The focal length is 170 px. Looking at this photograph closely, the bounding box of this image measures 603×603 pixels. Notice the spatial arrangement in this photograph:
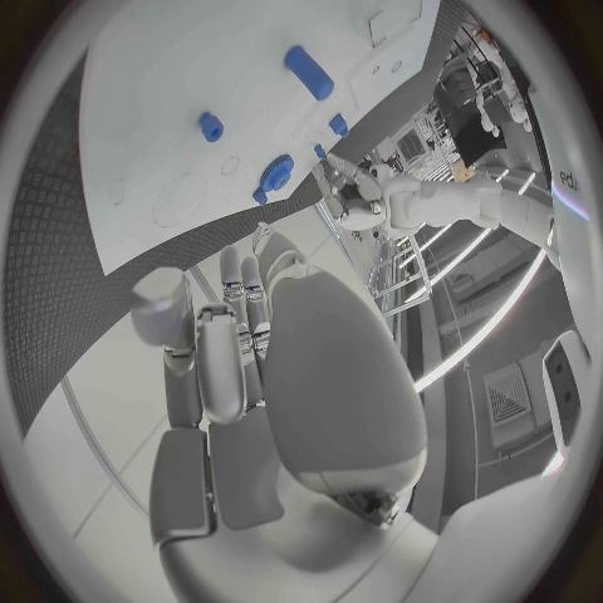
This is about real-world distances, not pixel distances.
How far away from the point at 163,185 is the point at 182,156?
28 millimetres

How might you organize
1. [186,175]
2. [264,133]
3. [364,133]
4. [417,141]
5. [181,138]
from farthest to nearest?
1. [417,141]
2. [364,133]
3. [264,133]
4. [186,175]
5. [181,138]

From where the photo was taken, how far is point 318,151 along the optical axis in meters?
0.245

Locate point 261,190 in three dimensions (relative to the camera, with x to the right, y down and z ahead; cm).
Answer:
(-5.7, -14.7, 25.5)

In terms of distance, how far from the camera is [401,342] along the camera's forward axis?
2.560 m

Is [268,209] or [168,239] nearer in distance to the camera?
[168,239]

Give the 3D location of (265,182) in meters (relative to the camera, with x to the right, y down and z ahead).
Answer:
(-0.047, -0.147, 0.236)

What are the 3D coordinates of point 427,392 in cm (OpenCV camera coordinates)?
(180.6, 100.9, 178.1)

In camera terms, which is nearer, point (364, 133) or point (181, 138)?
point (181, 138)

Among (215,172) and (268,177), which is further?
(268,177)

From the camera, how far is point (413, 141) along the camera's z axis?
1.507m

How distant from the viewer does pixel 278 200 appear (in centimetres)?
37.5

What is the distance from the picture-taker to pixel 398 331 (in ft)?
8.526

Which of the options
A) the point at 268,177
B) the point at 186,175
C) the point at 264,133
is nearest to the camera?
the point at 186,175

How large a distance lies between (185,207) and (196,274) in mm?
985

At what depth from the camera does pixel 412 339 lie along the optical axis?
2.594 m

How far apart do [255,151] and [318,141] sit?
13.5 centimetres

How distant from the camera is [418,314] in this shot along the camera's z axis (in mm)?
2733

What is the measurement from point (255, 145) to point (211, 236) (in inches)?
6.77

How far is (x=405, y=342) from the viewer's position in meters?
2.606

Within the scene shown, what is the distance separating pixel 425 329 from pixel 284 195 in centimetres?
312.8

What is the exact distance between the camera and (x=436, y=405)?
61.97 inches

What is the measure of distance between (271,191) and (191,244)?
0.175 m
